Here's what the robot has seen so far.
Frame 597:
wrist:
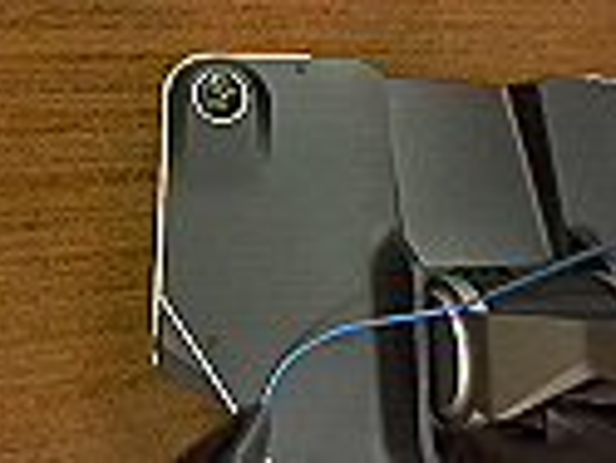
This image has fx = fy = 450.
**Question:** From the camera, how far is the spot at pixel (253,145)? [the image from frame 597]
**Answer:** Around 44 cm.

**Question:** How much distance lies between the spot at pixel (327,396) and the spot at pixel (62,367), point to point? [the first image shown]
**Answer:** Around 47 cm.

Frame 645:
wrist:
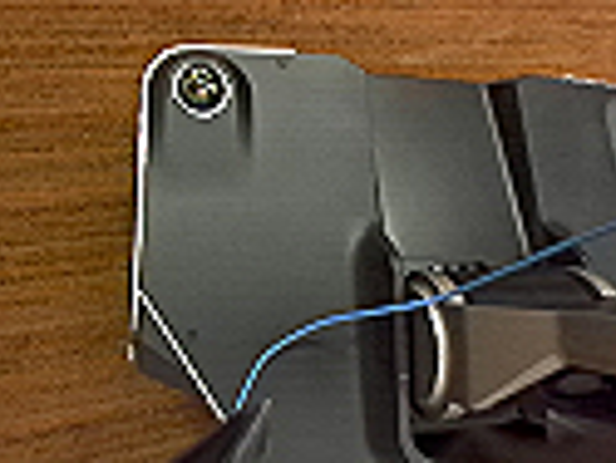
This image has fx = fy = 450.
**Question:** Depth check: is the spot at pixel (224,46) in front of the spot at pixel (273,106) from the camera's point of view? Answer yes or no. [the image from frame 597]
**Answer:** No.

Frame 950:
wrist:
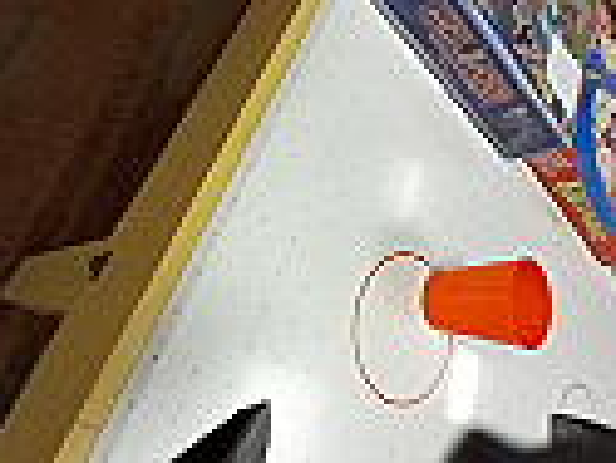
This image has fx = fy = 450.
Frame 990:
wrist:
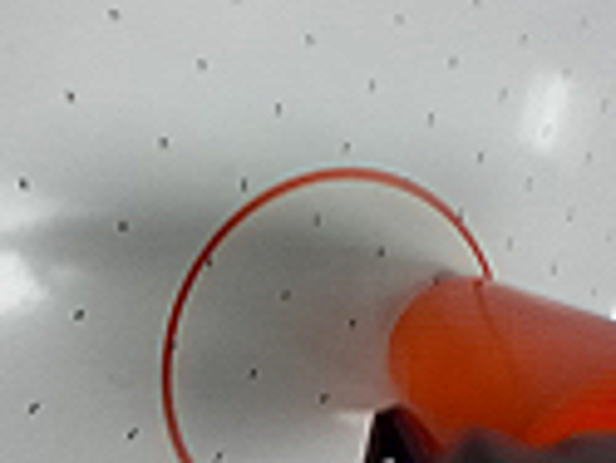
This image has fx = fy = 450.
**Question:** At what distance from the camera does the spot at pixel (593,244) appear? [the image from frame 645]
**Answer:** Around 51 cm.

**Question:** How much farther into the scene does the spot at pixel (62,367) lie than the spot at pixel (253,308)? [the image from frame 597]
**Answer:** Around 26 cm.

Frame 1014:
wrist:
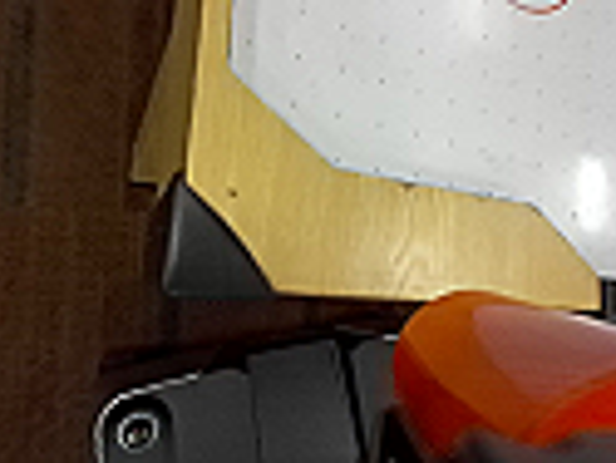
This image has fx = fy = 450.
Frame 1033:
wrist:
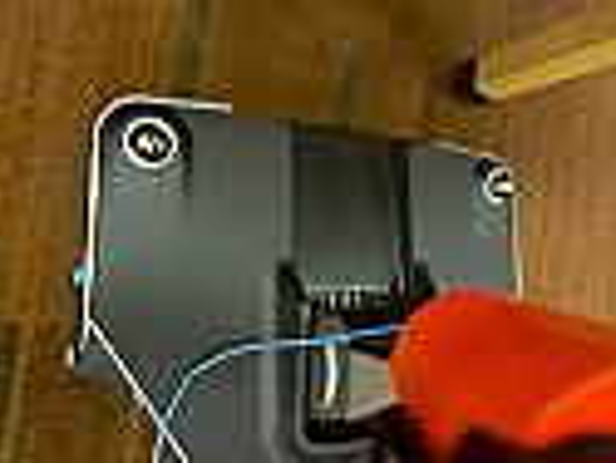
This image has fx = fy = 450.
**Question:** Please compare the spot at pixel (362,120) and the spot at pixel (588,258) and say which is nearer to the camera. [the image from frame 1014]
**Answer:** The spot at pixel (362,120).

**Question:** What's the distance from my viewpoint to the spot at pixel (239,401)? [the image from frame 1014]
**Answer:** Around 71 cm.

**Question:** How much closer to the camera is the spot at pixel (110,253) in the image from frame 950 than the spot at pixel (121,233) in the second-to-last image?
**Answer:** 58 cm.

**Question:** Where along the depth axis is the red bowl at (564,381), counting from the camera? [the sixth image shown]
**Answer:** Around 11 cm.

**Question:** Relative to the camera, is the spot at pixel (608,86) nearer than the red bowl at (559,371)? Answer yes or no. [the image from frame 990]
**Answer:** No.

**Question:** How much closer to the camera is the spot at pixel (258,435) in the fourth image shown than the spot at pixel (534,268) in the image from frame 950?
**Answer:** 21 cm.

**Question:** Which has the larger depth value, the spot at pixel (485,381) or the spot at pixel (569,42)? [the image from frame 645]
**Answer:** The spot at pixel (569,42).

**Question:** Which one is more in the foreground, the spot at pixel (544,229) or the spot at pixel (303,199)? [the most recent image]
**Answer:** The spot at pixel (303,199).

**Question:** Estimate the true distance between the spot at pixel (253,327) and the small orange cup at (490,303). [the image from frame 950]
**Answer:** Around 18 cm.

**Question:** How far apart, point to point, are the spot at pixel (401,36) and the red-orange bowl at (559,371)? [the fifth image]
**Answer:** Around 23 cm.

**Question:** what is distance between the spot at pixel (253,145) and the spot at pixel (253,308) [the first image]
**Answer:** Around 16 cm.

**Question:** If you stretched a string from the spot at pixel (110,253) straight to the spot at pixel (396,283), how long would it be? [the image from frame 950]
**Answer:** Around 22 cm.

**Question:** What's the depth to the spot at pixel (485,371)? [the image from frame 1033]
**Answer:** Around 13 cm.

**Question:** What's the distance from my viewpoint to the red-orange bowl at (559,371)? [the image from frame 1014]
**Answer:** Around 9 cm.

